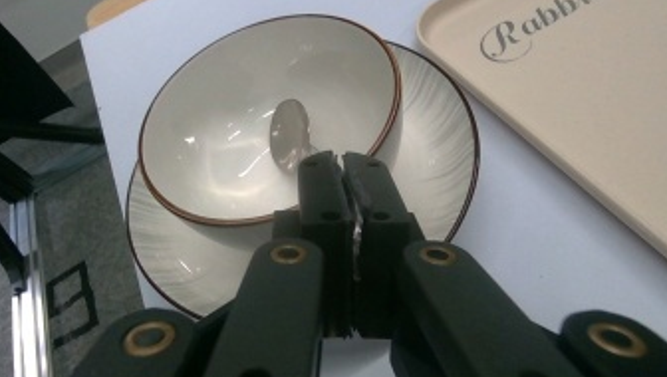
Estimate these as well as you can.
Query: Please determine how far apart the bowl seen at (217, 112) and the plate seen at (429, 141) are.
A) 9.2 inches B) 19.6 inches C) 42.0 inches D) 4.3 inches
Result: D
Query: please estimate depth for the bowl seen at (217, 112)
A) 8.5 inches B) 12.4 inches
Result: A
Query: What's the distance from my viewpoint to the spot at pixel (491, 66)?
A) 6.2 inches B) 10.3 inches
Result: B
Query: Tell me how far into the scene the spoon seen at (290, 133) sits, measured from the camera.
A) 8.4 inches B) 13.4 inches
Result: A
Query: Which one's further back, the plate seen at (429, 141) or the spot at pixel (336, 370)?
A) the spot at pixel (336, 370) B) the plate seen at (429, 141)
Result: B
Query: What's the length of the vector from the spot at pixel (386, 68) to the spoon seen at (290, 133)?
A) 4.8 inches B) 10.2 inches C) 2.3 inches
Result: C
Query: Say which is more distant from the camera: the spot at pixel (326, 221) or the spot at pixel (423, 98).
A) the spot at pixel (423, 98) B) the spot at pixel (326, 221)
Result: A
